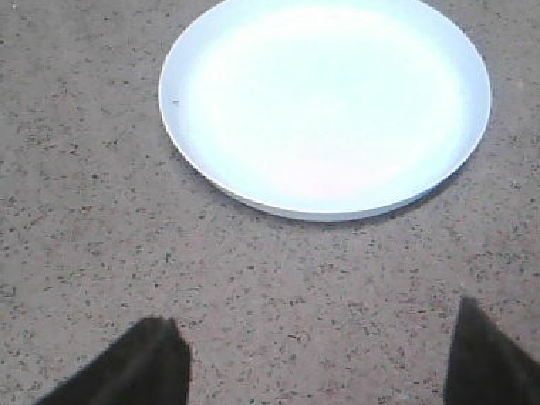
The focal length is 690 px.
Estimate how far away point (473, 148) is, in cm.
36.3
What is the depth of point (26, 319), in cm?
32.2
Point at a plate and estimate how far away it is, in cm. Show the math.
Location: (324, 98)
Edges: (159, 100), (489, 100)
Size in pixels = 489 - 159 = 330 px
Actual size ≈ 18.2 cm
Depth = focal length × actual size / size in pixels = 690 × 18.2 / 330 = 38.1 cm
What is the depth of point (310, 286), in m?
0.333
